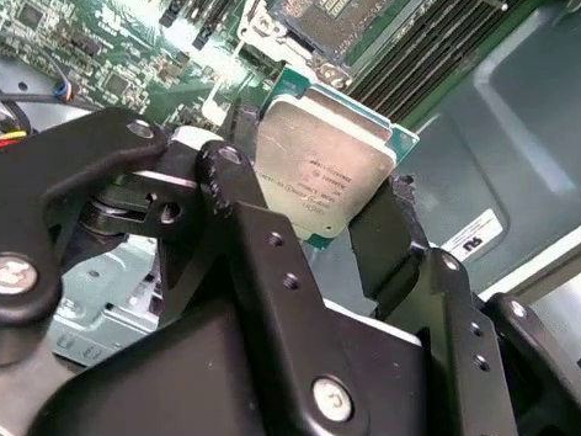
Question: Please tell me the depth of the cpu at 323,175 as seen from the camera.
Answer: 14.8 centimeters.

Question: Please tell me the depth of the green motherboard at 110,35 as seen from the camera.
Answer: 27.2 centimeters.

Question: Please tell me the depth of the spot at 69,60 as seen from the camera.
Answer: 28.2 centimeters.

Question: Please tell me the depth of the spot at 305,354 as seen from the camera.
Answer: 6.8 centimeters.

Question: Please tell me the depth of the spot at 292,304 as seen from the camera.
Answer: 7.6 centimeters.

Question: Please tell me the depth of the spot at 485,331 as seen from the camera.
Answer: 9.9 centimeters.

